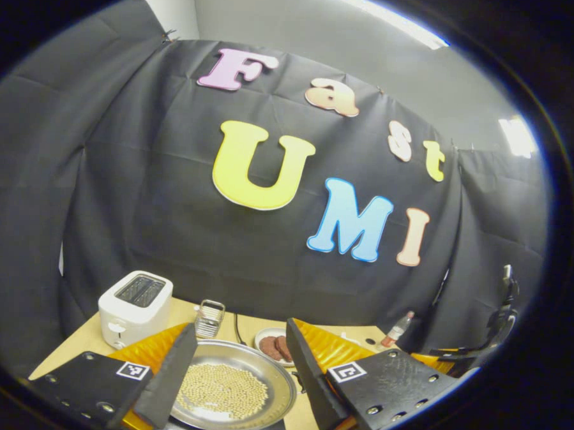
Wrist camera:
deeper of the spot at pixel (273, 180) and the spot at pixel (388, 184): the spot at pixel (388, 184)
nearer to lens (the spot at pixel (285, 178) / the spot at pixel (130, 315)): the spot at pixel (130, 315)
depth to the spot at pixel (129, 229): 0.53 m
